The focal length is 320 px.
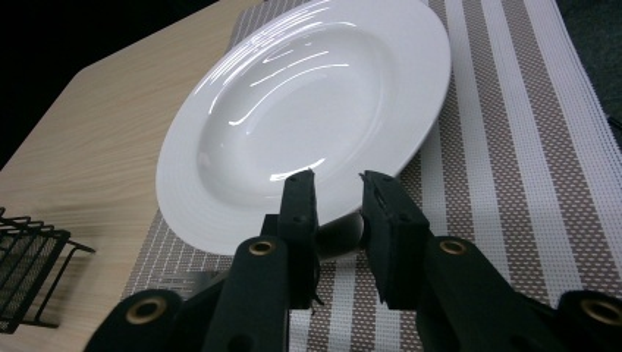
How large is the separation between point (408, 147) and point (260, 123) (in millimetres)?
144

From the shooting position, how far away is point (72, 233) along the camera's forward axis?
1.066 feet

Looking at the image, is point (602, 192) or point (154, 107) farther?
point (154, 107)

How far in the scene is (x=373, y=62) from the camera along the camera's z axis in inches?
8.59

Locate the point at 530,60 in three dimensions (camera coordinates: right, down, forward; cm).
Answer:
(12.5, -6.5, 17.9)

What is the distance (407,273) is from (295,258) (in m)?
0.027

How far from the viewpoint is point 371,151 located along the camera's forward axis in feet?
0.535

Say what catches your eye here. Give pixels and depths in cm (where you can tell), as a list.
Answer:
- plate (308,110): 23.9 cm
- placemat (515,147): 15.8 cm
- wire basket (30,257)

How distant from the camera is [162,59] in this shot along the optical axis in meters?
0.470

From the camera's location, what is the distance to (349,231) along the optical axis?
0.091 metres

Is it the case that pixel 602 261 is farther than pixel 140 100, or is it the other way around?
pixel 140 100

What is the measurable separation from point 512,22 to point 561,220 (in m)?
0.135

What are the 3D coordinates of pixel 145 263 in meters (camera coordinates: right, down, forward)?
(-0.127, 0.068, 0.245)

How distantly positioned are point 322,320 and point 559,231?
0.113 metres

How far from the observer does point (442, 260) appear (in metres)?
0.066

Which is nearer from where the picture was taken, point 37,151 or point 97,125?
point 97,125

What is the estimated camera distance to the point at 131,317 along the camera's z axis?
5.5 centimetres

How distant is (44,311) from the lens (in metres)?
0.276
